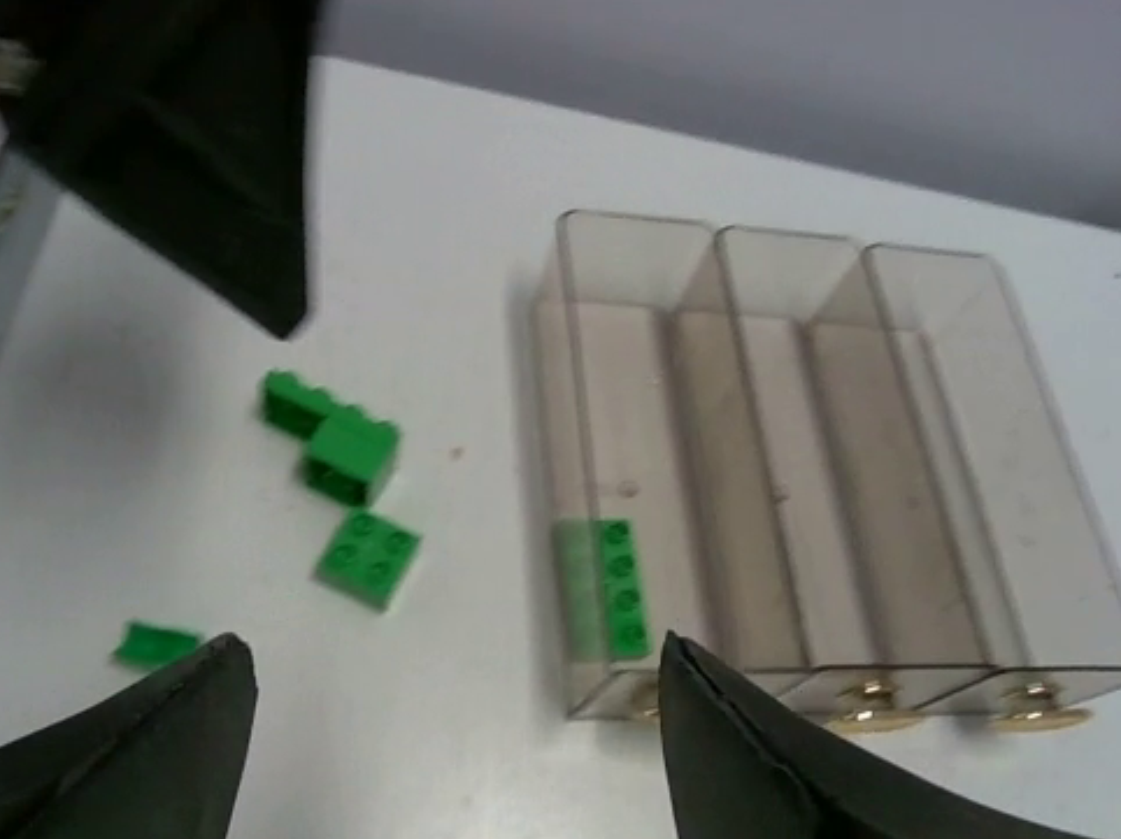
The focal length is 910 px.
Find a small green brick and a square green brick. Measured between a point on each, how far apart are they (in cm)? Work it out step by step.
Small green brick: at (366, 561), depth ≈ 37.3 cm
Square green brick: at (350, 452), depth ≈ 38.0 cm
Offset in the image plane ≈ 4.6 cm
Depth offset = 38.0 − 37.3 = 0.7 cm
Straight-line distance = √(offset in the image plane² + depth offset²) = √(4.6² + 0.7²) = 4.7 cm
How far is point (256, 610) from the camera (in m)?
0.376
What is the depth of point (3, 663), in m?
0.348
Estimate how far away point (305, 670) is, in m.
0.369
